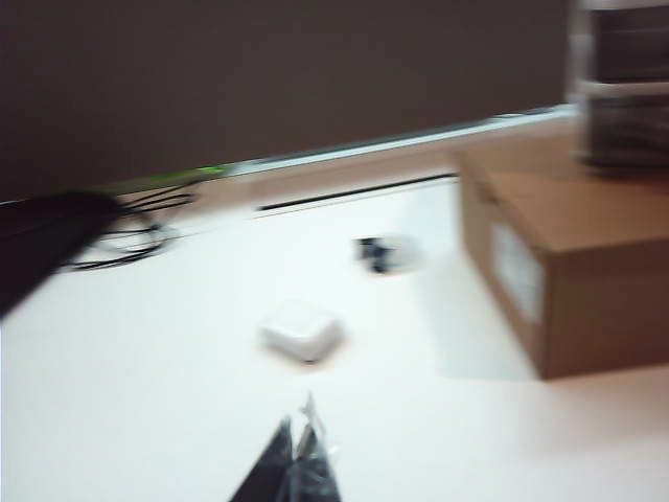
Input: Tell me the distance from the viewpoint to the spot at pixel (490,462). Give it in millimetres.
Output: I'd estimate 247 mm.
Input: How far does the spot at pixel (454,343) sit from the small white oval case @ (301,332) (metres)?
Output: Straight line: 0.105 m.
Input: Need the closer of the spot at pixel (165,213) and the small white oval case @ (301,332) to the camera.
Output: That's the small white oval case @ (301,332).
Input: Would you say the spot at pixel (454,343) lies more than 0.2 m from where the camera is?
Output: yes
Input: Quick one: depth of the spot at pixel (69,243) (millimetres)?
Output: Close to 510 mm.
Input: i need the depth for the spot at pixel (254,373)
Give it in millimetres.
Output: 327 mm from the camera.
